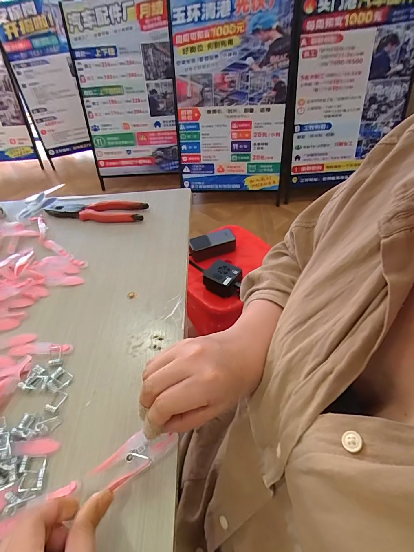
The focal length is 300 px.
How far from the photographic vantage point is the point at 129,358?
33.8 centimetres

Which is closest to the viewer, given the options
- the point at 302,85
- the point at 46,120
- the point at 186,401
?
the point at 186,401

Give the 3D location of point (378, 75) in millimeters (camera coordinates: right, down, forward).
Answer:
(893, -1041, 1543)

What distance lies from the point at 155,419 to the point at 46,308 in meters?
0.238

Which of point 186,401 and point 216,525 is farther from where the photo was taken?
point 216,525

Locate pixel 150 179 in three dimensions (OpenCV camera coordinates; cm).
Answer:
(-35.6, -60.2, 186.1)

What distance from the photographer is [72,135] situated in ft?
6.524

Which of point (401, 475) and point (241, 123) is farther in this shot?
point (241, 123)

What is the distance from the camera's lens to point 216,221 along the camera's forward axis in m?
1.579

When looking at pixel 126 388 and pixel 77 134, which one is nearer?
pixel 126 388

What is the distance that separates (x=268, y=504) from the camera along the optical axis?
0.904 feet

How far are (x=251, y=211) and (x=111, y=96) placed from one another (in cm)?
97.3

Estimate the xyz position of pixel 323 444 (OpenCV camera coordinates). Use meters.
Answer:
(0.072, 0.105, 0.184)

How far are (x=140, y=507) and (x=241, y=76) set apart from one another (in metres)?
1.758

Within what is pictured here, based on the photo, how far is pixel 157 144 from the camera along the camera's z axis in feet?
5.702

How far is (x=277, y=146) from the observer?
1.602 meters

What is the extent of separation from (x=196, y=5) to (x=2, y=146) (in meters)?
1.517

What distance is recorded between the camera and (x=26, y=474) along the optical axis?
264 mm

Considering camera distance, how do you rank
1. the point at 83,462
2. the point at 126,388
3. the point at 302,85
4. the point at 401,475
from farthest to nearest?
the point at 302,85, the point at 126,388, the point at 83,462, the point at 401,475

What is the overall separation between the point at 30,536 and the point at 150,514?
3.81 inches

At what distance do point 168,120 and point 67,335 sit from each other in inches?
65.27

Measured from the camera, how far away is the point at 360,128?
1.601 meters

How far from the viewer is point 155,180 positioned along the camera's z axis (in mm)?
1863
